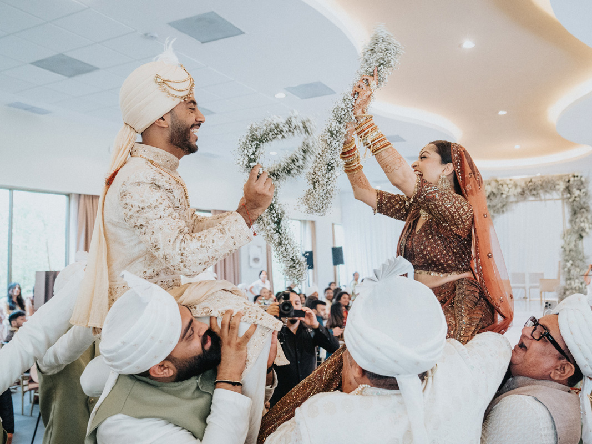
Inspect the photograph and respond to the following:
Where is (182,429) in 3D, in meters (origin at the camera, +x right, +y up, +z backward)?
(-0.30, -0.55, -1.37)

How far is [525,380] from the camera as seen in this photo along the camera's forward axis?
173 centimetres

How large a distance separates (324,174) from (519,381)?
1.07 metres

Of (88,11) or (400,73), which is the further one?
(400,73)

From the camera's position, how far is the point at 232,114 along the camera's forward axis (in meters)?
7.81

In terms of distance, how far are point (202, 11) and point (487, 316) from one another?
3831 millimetres

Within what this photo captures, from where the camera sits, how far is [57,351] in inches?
80.6

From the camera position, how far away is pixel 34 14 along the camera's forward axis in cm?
468

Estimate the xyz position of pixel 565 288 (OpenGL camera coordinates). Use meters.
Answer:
(5.80, -1.43, -10.99)

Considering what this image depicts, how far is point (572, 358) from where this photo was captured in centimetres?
165

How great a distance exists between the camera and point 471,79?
7.05 m

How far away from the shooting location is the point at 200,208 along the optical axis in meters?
11.0

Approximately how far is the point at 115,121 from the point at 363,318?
7960 millimetres

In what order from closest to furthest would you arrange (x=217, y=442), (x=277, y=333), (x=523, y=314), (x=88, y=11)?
(x=217, y=442)
(x=277, y=333)
(x=88, y=11)
(x=523, y=314)

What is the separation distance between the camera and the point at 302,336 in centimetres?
410

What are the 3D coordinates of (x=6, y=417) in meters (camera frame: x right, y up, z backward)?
(-1.54, -1.04, -2.76)

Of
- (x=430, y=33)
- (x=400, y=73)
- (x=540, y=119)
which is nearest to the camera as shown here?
(x=430, y=33)

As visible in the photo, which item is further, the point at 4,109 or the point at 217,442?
the point at 4,109

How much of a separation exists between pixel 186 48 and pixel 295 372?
3.57 metres

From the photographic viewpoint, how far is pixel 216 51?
18.2 feet

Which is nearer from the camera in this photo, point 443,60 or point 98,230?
point 98,230

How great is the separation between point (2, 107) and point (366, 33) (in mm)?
5371

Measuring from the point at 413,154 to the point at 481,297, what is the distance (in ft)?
31.0
